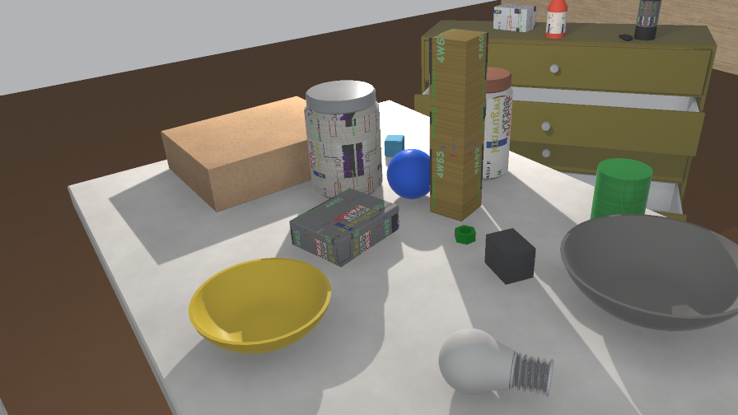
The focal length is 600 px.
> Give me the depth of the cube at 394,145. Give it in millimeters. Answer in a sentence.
Judging by eye, the cube at 394,145 is 782 mm from the camera.
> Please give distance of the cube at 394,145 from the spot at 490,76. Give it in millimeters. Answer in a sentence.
The Euclidean distance from the cube at 394,145 to the spot at 490,76 measures 167 mm.
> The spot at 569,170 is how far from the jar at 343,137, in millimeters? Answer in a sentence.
The segment joining the jar at 343,137 and the spot at 569,170 has a length of 1585 mm.
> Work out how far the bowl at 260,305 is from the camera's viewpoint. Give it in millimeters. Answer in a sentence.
The bowl at 260,305 lies at roughly 519 mm from the camera.
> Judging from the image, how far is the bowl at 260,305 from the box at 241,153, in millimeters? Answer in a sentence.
distance from the bowl at 260,305 to the box at 241,153 is roughly 232 mm
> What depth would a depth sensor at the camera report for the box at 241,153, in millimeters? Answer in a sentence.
The range from the camera to the box at 241,153 is 691 mm.
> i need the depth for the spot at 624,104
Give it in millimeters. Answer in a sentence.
From the viewpoint of this photo, the spot at 624,104 is 2020 mm away.
